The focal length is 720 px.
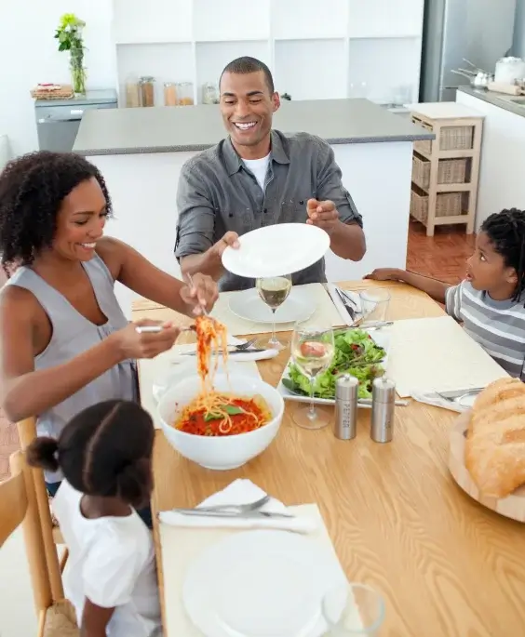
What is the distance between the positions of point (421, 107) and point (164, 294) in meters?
3.59

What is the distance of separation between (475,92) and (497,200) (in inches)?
32.4

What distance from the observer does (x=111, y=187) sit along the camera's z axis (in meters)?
3.20

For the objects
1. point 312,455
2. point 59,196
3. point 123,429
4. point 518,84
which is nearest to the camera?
point 123,429

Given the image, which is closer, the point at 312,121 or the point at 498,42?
the point at 312,121

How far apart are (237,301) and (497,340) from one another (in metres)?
0.70

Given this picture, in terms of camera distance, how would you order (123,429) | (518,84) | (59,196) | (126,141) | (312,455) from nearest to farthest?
1. (123,429)
2. (312,455)
3. (59,196)
4. (126,141)
5. (518,84)

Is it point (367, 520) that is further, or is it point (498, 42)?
point (498, 42)

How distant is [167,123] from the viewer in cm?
370

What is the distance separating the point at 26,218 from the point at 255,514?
32.3 inches

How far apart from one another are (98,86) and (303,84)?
67.2 inches

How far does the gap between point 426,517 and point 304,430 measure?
1.06 feet

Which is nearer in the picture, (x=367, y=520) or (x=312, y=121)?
(x=367, y=520)

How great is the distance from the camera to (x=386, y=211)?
3.42 m

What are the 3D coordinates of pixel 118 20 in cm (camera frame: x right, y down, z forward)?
(-111, -231, 555)

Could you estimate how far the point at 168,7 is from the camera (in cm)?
554

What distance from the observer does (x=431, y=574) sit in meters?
1.04

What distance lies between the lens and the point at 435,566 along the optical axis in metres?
1.05

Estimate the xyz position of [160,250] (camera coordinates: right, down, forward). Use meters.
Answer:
(-0.47, -0.31, 3.30)

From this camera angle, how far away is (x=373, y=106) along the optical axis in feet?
13.2

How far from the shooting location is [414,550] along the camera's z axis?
1.09m

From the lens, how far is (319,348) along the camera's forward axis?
4.58 feet

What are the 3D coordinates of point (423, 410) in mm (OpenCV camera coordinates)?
(325, 186, 1451)
